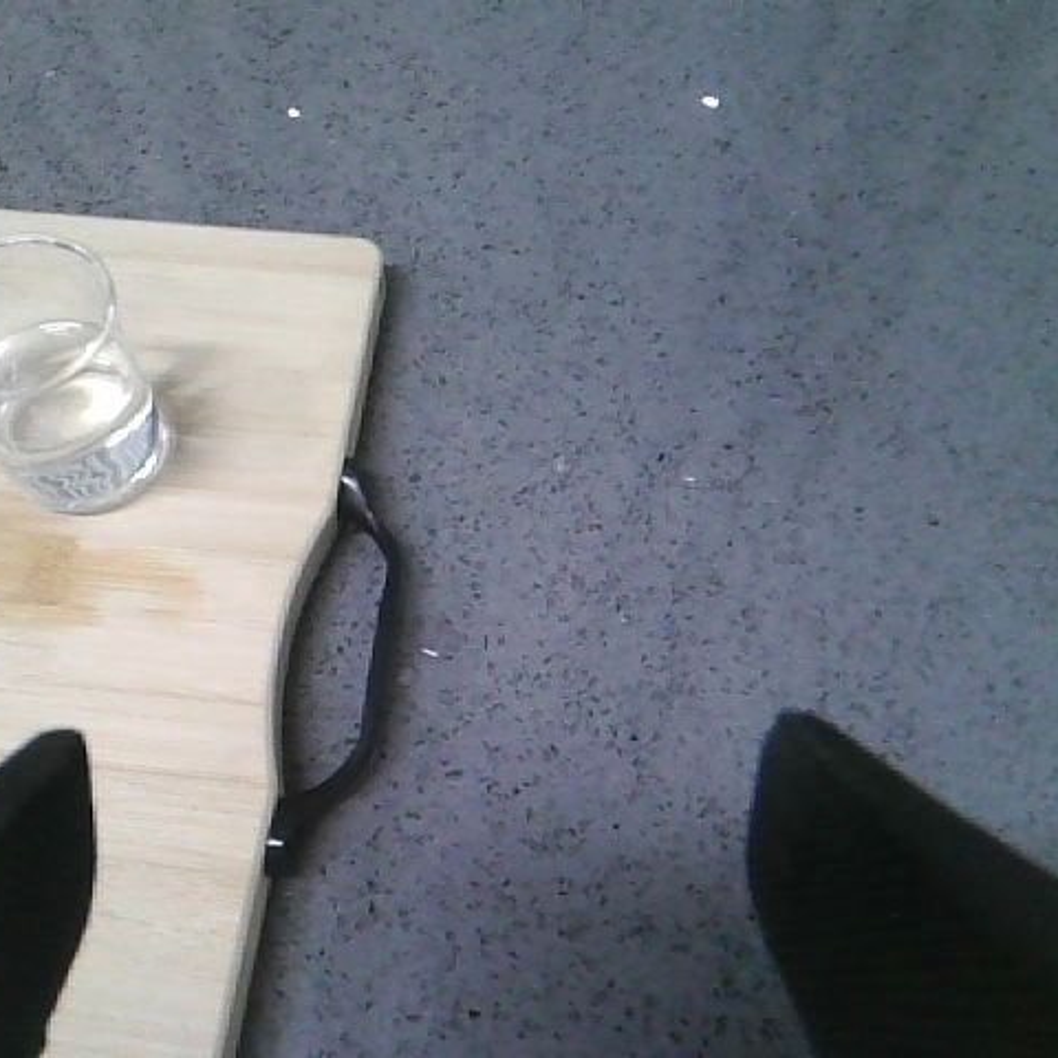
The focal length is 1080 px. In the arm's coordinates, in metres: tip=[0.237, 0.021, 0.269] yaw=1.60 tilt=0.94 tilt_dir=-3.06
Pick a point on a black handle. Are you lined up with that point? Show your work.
Black handle: at (382, 662)
Going straight down, the gripper lands at: (491, 1017)
Error right in the picture ≈ -0.023 m
Error up in the picture ≈ 0.083 m
Picture right, in the arm's axes = (cos(yaw), sin(yaw)) = (cos(1.60), sin(1.60)) = (-0.029, 1.000)
Picture up, in the arm's axes = (-sin(yaw), cos(yaw)) = (-1.000, -0.029)
Move = error right × picture right + error up × picture up = -0.023 × (-0.029, 1.000) + 0.083 × (-1.000, -0.029) = (-0.082, -0.025) m
Goal = tip + move = (0.237, 0.021) + (-0.082, -0.025) = (0.155, -0.004) m
Distance to move = √((-0.082)² + (-0.025)²) = 0.086 m
Lined up (within 0.02 m)? 0.086 ≥ 0.02, so no
